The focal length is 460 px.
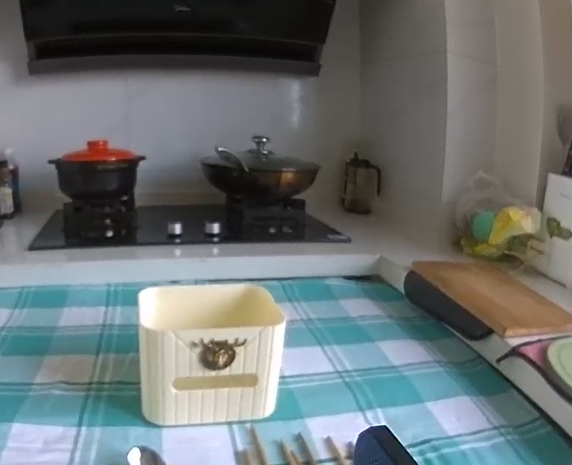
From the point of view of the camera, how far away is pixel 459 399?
1.942ft

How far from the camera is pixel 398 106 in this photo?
4.380 feet

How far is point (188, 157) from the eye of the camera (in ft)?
4.674

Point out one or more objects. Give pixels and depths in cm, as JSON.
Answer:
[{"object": "gas hob", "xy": [186, 230], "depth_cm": 109.0}, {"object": "wok", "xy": [260, 170], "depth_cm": 108.5}, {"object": "cream utensil holder", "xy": [212, 353], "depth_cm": 46.6}, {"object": "red-lidded pot", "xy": [98, 170], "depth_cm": 102.3}]

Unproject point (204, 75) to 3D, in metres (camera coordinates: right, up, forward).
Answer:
(-0.232, 0.499, 1.384)

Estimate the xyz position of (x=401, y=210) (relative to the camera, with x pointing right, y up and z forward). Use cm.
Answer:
(34.7, 7.0, 134.7)

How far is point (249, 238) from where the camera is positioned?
106.6 centimetres

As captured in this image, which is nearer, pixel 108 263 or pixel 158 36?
pixel 108 263

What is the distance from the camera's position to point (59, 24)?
106.0 cm

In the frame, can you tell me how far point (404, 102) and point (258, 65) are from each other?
1.464ft

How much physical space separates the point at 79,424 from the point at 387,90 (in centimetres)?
127.4

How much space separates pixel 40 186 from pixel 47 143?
14.0cm

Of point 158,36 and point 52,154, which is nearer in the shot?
point 158,36

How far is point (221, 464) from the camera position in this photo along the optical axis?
42.9cm

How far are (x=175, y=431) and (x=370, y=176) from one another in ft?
3.738

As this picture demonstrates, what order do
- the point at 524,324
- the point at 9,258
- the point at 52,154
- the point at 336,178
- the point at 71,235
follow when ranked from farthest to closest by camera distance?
the point at 336,178 → the point at 52,154 → the point at 71,235 → the point at 9,258 → the point at 524,324

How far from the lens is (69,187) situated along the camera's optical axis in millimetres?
1037

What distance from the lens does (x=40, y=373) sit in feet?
1.756
